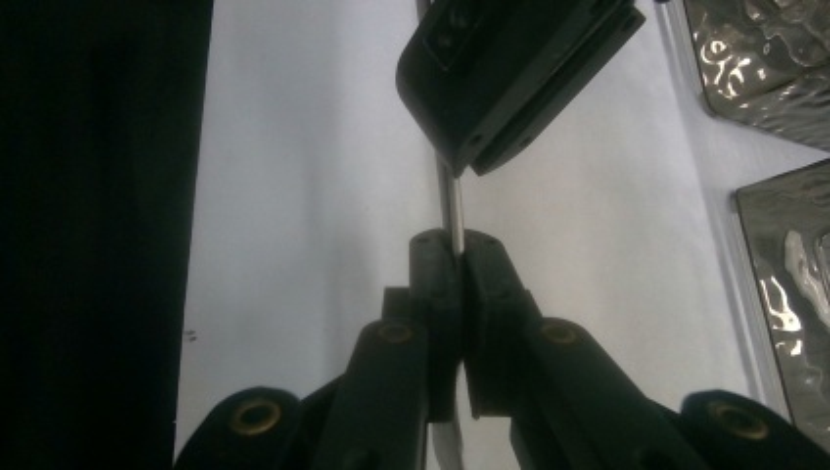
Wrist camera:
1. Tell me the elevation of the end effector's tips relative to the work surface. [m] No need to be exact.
About 0.03 m.
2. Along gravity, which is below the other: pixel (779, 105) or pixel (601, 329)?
Pixel (601, 329).
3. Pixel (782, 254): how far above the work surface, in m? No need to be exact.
About 0.02 m.
